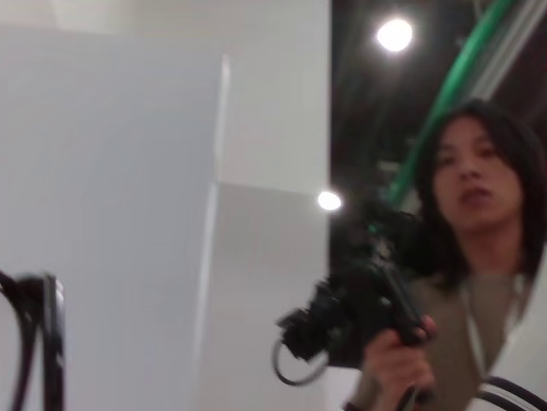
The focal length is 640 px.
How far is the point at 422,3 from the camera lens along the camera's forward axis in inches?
132.10

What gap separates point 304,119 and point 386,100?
1923 millimetres

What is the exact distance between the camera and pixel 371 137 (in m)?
4.29

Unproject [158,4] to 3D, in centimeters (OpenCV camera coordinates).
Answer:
(-41.7, -72.8, 233.2)

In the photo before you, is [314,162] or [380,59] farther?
[380,59]

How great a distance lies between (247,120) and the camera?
7.089ft

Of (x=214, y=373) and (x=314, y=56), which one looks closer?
(x=214, y=373)

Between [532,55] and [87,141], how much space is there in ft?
9.06

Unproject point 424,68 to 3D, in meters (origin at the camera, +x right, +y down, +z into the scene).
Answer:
(0.870, -0.790, 3.711)

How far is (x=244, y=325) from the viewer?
6.109ft

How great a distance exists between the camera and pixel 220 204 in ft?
6.61

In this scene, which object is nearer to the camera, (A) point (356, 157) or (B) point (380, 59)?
(B) point (380, 59)

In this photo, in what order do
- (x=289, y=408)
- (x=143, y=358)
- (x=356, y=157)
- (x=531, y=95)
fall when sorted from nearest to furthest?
(x=143, y=358)
(x=289, y=408)
(x=531, y=95)
(x=356, y=157)

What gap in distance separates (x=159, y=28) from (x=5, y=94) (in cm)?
145.8

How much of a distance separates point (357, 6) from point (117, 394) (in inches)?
121.25

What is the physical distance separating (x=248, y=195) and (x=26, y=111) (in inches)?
46.30

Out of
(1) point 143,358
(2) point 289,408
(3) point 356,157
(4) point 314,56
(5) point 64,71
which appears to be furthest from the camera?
(3) point 356,157

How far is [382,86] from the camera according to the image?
388.9cm

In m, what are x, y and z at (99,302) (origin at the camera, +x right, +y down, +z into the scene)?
(-0.209, 0.117, 0.782)

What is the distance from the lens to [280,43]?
7.617 feet

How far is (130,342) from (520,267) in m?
0.61

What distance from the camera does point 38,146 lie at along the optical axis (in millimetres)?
874

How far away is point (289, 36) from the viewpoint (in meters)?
2.34
